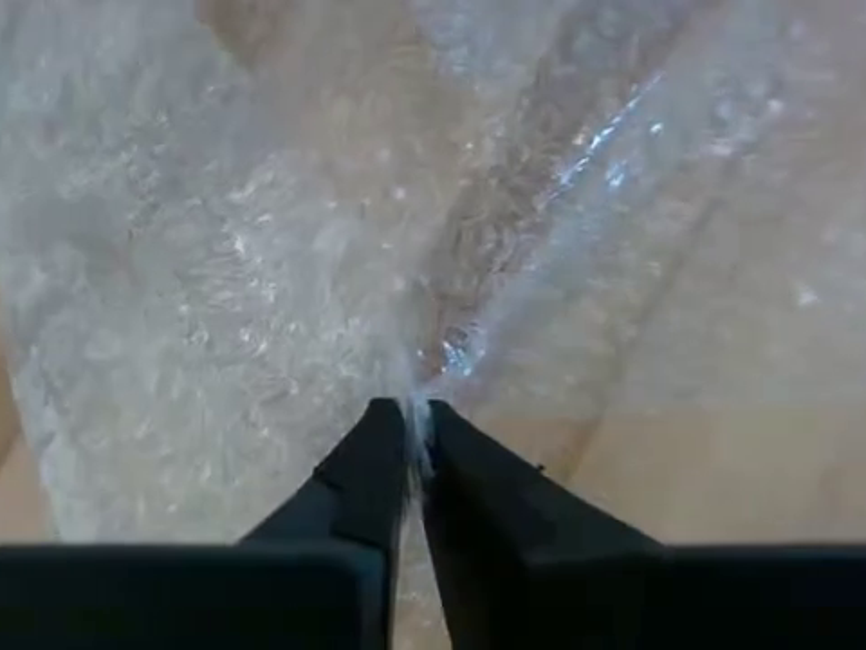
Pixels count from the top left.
Q: gripper has to go right for the bubble wrap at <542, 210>? Format: JSON
A: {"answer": true}
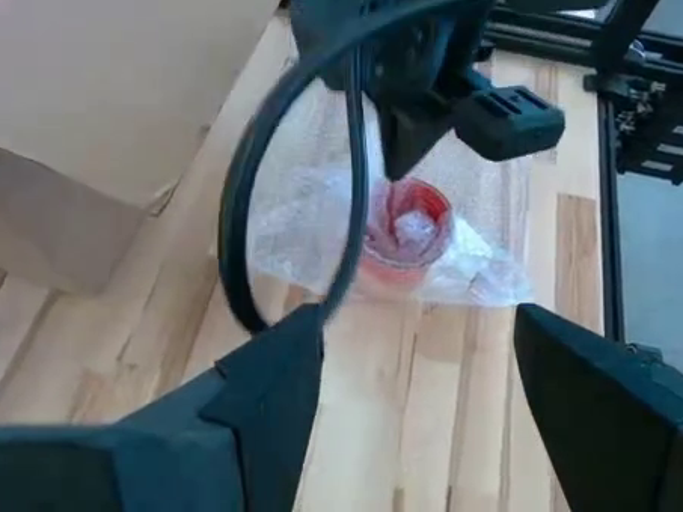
Q: gripper has to go right for the box at <52, 118>? Format: JSON
A: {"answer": false}
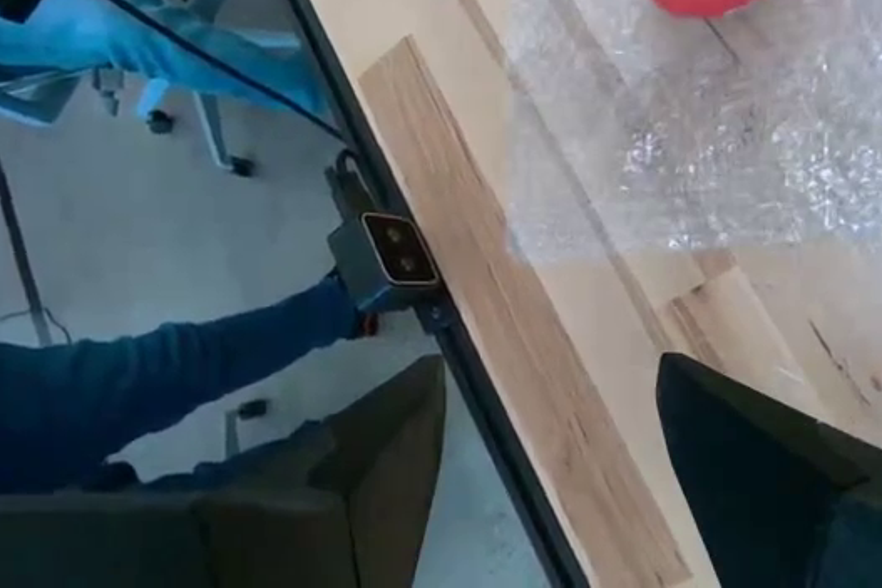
Q: gripper has to go right for the bubble wrap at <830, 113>? Format: JSON
A: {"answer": true}
